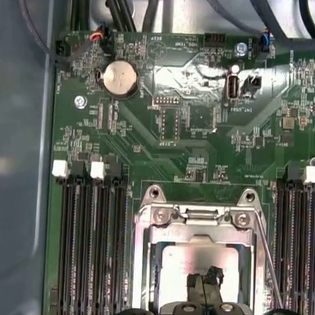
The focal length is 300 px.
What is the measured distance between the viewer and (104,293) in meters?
0.177

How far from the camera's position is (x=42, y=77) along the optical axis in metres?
0.178

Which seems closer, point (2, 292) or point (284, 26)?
point (2, 292)

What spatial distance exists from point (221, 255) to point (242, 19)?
0.489ft

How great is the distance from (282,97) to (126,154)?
9.9 centimetres

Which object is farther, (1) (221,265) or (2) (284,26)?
(2) (284,26)

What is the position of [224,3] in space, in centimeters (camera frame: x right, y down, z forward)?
(4.5, -10.1, 19.5)

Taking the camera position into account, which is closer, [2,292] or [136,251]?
[2,292]

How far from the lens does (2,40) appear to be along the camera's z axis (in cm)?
14.1

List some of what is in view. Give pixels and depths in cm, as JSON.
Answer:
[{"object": "single coin battery", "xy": [118, 78], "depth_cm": 17.8}, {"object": "cpu", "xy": [173, 271], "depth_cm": 16.7}, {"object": "motherboard", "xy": [193, 138], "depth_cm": 17.8}]

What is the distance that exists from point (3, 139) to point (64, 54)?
0.210ft

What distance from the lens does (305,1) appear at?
18.1cm

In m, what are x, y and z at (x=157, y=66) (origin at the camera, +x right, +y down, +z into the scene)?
(0.000, -0.055, 0.183)

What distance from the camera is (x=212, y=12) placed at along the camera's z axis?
0.196m

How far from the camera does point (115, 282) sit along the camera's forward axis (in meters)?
0.176

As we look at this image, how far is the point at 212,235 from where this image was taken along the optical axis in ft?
0.549

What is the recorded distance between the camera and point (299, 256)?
0.544 feet
